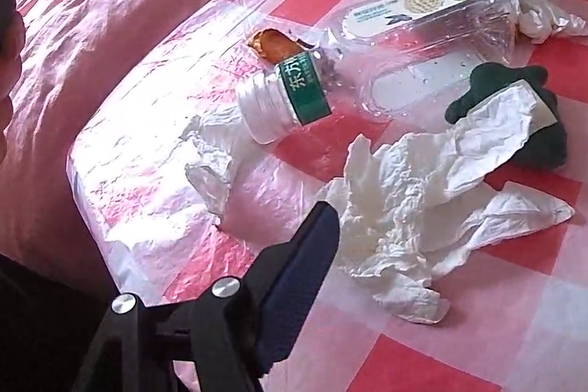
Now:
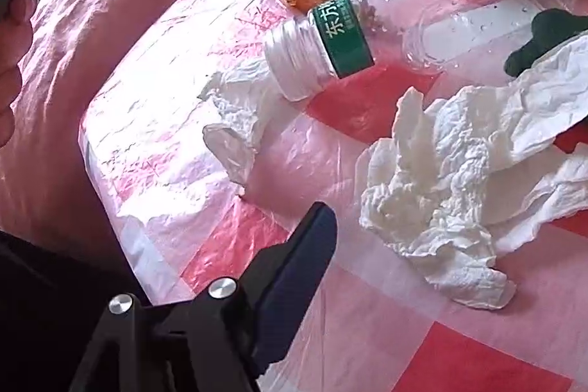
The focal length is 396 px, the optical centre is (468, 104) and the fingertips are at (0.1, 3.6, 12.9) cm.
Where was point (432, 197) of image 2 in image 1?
[377, 228]
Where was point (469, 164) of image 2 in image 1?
[408, 200]
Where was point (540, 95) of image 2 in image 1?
[472, 141]
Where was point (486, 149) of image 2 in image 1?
[422, 187]
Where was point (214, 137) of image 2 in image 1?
[194, 173]
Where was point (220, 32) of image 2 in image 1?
[198, 78]
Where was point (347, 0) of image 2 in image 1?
[309, 57]
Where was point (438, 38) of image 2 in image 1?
[387, 90]
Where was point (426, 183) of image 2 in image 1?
[373, 216]
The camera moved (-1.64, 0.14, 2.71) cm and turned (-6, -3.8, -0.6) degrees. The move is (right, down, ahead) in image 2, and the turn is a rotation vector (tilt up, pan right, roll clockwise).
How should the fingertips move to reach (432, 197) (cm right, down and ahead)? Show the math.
Match in image 1: (377, 228)
Lens distortion: too large to triangulate
Depth ≈ 15.8 cm
Right of the camera = (x - centre x) * depth / focal length = (432 - 468) * 15.8 / 396 = -1.4 cm
Down from the camera = (y - centre y) * depth / focal length = (197 - 104) * 15.8 / 396 = 3.7 cm
Offset = (right, down, depth) - fingertips = (-1.4, 3.7, 15.8) - (0.1, 3.6, 12.9) = (-1.5, 0.1, 2.9) cm
If I closed now, would that point be between the fingertips? no
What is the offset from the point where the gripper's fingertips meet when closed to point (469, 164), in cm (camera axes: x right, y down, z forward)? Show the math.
Match in image 1: (408, 200)
Lens distortion: too large to triangulate
Depth ≈ 16.0 cm
Right of the camera = (x - centre x) * depth / focal length = (469 - 468) * 16.0 / 396 = 0.0 cm
Down from the camera = (y - centre y) * depth / focal length = (164 - 104) * 16.0 / 396 = 2.4 cm
Offset = (right, down, depth) - fingertips = (0.0, 2.4, 16.0) - (0.1, 3.6, 12.9) = (-0.1, -1.2, 3.1) cm
If I closed now, would that point be between the fingertips? no
